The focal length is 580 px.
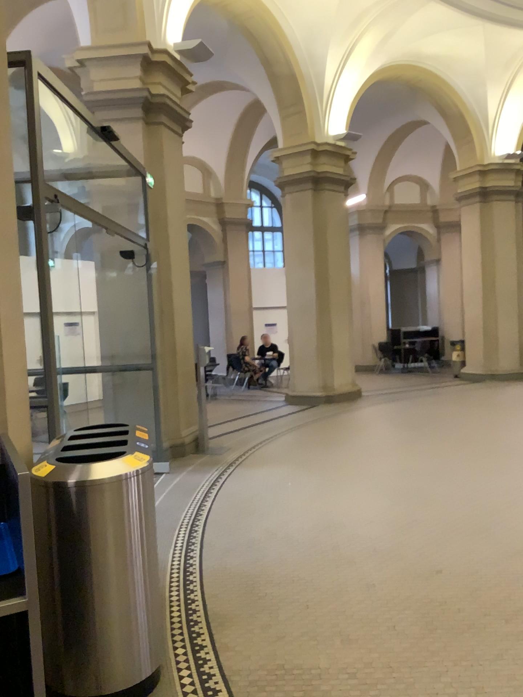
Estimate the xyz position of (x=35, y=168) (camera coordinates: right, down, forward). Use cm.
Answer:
(-119, -93, 306)

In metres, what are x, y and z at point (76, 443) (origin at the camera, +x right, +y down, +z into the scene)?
(-0.93, 0.49, 2.91)

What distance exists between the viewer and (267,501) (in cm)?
495

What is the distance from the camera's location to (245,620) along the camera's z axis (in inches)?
119

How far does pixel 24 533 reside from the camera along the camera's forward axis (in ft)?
5.46

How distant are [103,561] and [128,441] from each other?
0.85 m

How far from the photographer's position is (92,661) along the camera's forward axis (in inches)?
91.8

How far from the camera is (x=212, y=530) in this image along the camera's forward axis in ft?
14.3

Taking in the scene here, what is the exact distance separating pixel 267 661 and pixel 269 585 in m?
0.75

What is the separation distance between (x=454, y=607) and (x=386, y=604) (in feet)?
1.15

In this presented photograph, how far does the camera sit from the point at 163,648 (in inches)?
100

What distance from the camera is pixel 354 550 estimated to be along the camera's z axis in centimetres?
388

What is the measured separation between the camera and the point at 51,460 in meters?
2.65

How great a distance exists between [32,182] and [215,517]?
9.31 feet

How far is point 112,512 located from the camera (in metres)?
2.37

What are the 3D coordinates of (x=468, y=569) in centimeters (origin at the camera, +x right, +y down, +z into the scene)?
(124, 134, 351)
